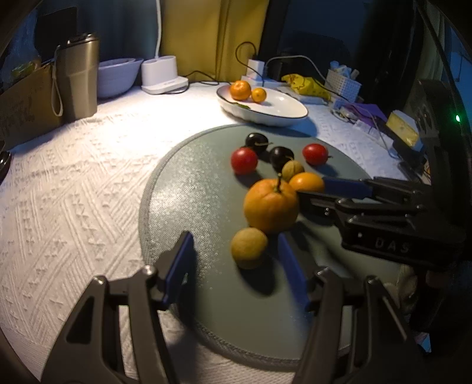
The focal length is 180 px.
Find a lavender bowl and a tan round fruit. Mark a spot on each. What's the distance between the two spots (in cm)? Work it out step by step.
Lavender bowl: at (117, 73), depth: about 25.4 cm
Tan round fruit: at (250, 242), depth: about 11.1 cm
Difference across the image: about 37.0 cm
Depth difference = 25.4 - 11.1 = 14.3 cm
Distance = sqrt(difference across the image^2 + depth difference^2) = sqrt(37.0^2 + 14.3^2) = 39.7 cm
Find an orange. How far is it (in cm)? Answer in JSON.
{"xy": [239, 89], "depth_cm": 31.6}
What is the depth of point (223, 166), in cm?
19.3
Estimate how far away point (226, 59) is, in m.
0.406
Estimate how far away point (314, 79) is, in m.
0.416
